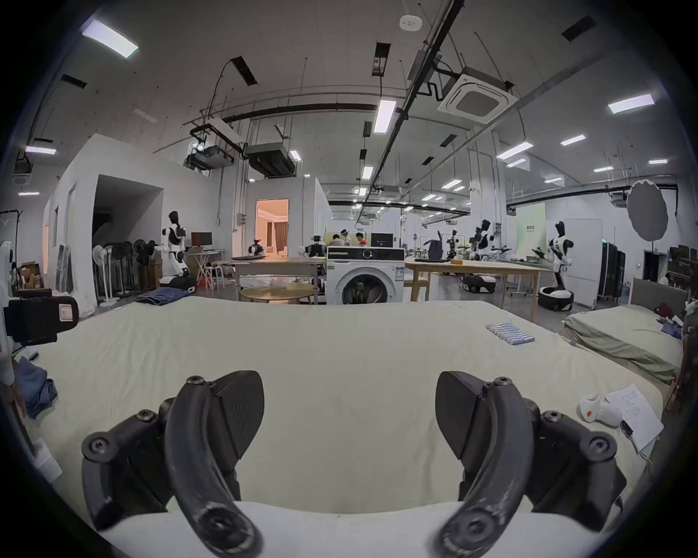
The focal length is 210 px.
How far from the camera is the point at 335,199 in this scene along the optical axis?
8.772m

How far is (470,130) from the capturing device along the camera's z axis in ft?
17.185

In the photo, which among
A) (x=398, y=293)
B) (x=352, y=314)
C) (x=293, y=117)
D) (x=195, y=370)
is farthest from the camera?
(x=293, y=117)

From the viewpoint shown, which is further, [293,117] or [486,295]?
[293,117]

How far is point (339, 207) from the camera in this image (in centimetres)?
867.0

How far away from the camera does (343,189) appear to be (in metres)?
8.848

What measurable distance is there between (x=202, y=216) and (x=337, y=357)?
251.54 inches

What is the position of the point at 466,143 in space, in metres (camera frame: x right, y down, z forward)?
(3.642, -4.186, 4.797)

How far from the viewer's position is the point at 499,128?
14.788 ft

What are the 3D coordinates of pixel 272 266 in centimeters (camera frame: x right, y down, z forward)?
(-63.2, -10.3, 163.4)

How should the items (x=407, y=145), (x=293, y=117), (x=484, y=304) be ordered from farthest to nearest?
(x=407, y=145), (x=293, y=117), (x=484, y=304)

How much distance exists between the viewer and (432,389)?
0.381 metres

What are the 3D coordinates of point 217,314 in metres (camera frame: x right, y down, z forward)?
(-0.565, 0.155, 0.771)

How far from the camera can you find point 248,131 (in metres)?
4.732

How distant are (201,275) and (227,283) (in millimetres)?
700

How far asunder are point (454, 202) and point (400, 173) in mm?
2920

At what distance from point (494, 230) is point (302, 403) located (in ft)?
23.985

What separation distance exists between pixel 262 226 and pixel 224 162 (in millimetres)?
2549

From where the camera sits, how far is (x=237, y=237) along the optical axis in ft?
19.023

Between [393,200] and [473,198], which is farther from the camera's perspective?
[393,200]

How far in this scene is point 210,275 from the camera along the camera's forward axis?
12.418 feet

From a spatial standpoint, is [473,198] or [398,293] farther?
[473,198]

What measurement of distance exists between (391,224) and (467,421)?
8837mm
